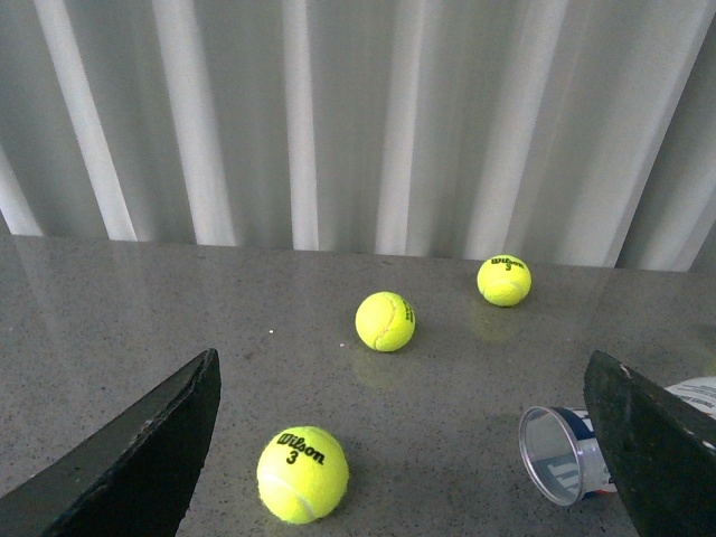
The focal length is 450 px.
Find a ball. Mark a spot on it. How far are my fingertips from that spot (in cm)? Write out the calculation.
Where the fingertips would meet: at (396, 369), depth ≈ 10.2 cm
Ball: at (302, 472), depth ≈ 30.9 cm
Ahead = object depth - fingertip depth = 30.9 - 10.2 = 20.7 cm
Right of the fingertips ≈ -4.7 cm
Down from the fingertips ≈ 11.6 cm
Straight-line distance = sqrt(ahead^2 + right^2 + down^2) = sqrt(20.7^2 + (-4.7)^2 + 11.6^2) = 24.2 cm
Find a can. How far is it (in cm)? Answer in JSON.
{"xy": [563, 480], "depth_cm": 37.7}
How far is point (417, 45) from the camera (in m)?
0.537
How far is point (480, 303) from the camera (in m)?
0.608
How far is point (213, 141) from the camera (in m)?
0.613
